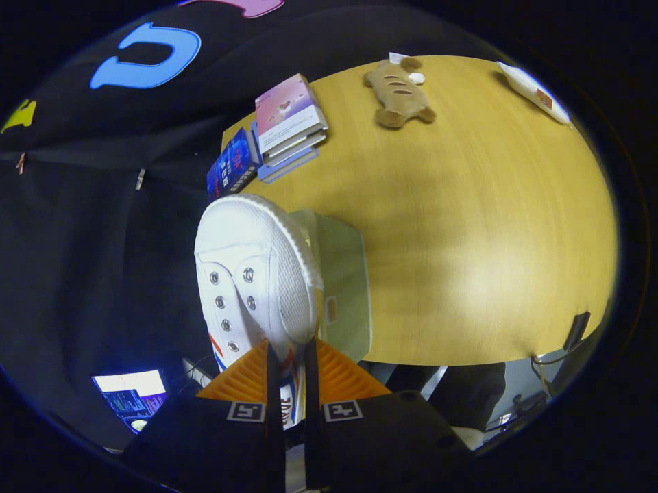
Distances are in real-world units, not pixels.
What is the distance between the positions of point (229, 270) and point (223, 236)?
2.3 centimetres

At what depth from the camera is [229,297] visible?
4.77 inches

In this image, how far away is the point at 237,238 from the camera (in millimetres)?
118

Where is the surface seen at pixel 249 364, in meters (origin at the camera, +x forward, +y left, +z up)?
(0.098, 0.040, -0.072)

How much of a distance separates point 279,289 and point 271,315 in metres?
0.019

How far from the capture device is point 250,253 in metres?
0.116

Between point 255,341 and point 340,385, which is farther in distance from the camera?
point 255,341

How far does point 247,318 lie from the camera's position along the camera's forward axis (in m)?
0.120

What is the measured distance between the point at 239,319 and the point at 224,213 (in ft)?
0.239

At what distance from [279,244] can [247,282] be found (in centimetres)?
3.2

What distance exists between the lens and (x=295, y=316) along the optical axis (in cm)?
11.5

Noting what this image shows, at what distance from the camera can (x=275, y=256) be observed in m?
0.112

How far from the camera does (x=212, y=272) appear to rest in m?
0.124

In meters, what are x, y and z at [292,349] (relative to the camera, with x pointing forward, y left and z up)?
(0.118, 0.020, -0.070)

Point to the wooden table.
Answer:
(466, 226)

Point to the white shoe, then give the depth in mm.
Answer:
(254, 274), 116 mm

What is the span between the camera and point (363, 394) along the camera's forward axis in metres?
0.077
